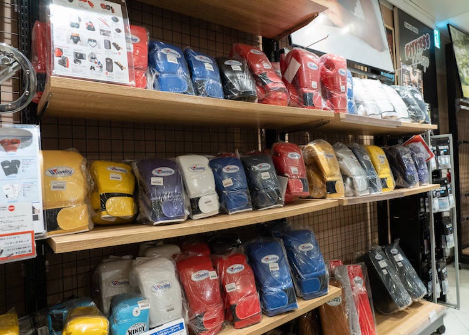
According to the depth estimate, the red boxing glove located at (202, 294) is 1.52m from the camera.
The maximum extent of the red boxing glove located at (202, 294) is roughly 0.32m.
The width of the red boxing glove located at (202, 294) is 0.13m.
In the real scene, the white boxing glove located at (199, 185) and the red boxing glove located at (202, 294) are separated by 0.44m, point to point.
